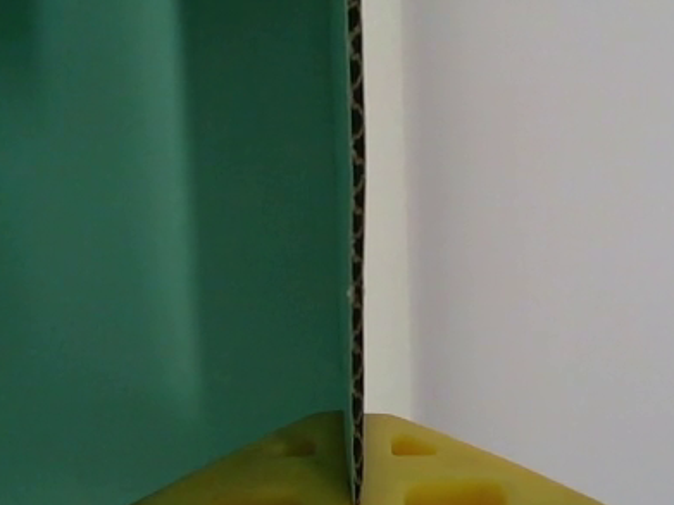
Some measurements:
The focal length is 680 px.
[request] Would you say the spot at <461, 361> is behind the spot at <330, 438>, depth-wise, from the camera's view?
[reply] Yes
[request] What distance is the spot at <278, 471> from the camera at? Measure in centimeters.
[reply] Approximately 7.7 cm
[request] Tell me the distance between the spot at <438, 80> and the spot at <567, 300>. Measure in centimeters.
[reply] Approximately 16.3 cm
